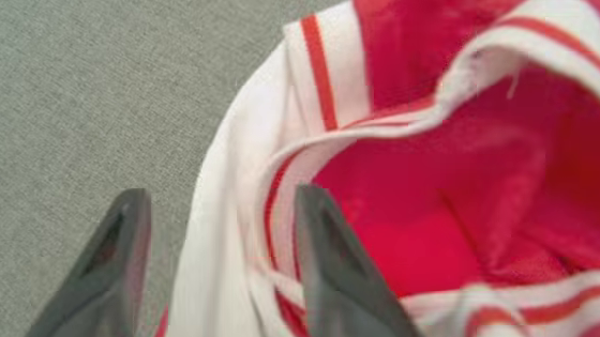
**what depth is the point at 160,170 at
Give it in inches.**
7.6 in.

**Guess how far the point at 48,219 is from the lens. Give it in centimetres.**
19.7 cm.

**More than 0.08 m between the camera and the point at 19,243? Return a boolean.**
True

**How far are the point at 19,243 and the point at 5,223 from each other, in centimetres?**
1.4 cm.

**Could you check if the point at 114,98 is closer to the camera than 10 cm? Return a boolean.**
False

